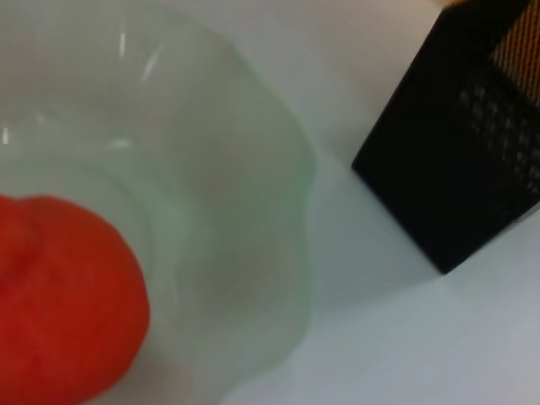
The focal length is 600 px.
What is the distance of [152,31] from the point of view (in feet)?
0.896

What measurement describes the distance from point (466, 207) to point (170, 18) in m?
0.152

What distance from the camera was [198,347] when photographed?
25.1 cm

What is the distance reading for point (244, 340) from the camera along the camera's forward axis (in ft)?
0.839

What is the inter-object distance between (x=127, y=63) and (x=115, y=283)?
117 mm

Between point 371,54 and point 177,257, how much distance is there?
0.168 meters

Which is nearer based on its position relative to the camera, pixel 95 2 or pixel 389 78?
pixel 95 2

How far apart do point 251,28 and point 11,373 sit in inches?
8.92

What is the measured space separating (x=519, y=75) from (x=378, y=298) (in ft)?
0.396

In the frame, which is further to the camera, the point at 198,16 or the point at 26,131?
the point at 198,16

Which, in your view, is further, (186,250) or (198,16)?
(198,16)

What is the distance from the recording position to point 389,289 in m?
0.281

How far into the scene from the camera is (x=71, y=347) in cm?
19.5

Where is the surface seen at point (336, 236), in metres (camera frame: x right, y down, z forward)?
(0.032, 0.017, 0.288)

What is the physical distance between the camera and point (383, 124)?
265 millimetres

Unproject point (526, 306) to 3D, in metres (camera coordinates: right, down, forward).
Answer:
(0.122, 0.050, 0.291)

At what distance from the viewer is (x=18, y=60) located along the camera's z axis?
0.911ft

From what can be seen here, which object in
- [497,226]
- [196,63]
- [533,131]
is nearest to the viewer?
[533,131]

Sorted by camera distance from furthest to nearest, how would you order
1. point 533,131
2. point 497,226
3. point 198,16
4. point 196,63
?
point 198,16
point 196,63
point 497,226
point 533,131

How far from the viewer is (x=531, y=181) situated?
8.47 inches

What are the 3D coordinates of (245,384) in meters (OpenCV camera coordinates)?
(-0.010, 0.075, 0.247)

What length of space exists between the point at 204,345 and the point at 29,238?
9.3cm

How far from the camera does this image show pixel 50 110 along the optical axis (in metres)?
0.288
